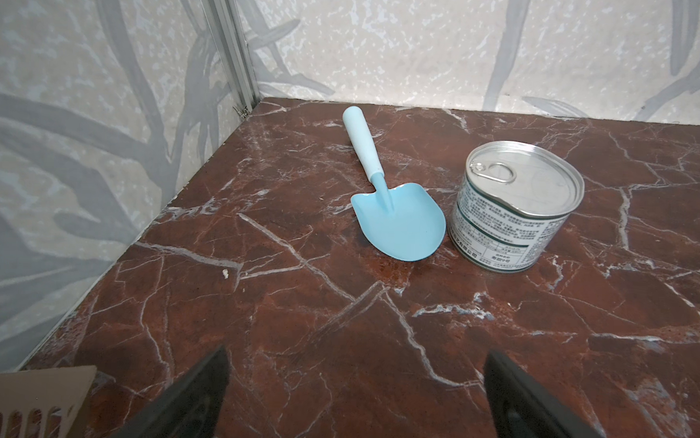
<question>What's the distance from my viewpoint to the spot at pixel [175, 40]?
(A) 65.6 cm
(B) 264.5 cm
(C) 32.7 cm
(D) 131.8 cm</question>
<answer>C</answer>
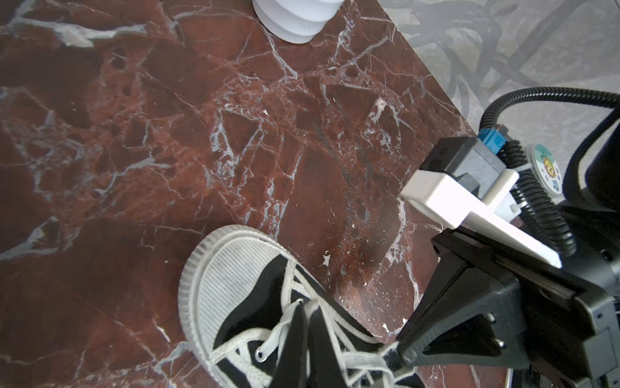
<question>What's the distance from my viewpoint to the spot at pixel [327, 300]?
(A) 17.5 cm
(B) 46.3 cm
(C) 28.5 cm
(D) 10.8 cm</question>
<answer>A</answer>
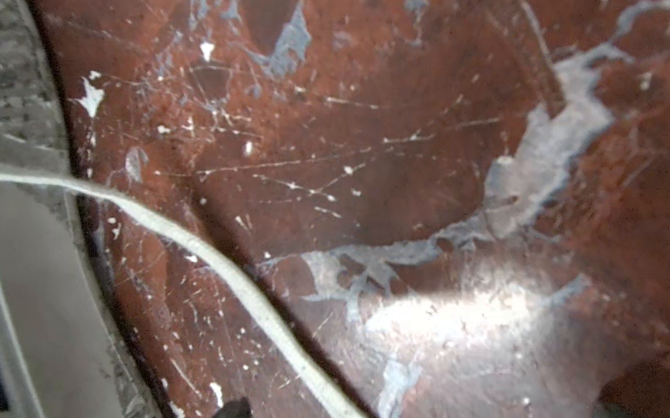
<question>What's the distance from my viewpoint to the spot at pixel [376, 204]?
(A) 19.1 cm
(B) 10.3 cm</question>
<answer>B</answer>
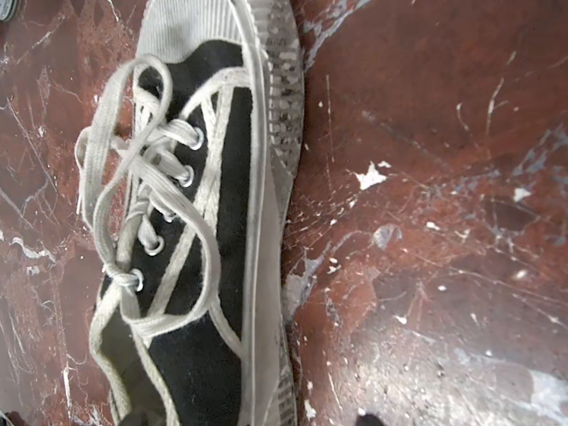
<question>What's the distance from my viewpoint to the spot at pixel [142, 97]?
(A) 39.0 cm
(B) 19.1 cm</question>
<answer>B</answer>
